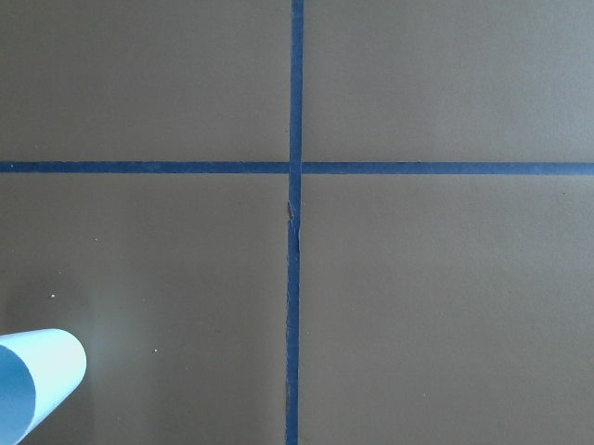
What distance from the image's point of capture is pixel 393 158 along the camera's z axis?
361mm

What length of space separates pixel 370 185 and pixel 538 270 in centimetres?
15.5

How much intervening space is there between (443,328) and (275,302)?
0.14 metres

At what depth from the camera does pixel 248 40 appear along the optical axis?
0.37 metres

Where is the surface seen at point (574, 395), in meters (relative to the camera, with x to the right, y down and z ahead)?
(0.228, 0.144, 0.351)

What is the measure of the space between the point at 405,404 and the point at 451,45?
0.30 m

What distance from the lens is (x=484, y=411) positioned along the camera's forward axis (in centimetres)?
35.3

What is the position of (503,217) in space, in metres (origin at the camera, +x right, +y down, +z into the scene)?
(0.170, -0.003, 0.356)

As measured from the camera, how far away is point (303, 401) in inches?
14.10

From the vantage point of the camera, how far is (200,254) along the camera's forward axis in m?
0.36

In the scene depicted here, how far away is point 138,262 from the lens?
0.36m

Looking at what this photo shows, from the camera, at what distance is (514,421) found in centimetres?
35.2

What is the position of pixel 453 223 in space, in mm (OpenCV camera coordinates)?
(129, 2, 357)

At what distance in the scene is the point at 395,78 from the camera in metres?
0.36

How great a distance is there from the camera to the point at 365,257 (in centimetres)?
35.9

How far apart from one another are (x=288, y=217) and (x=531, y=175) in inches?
8.08

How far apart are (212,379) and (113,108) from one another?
24.7 cm

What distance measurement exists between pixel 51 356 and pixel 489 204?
360mm
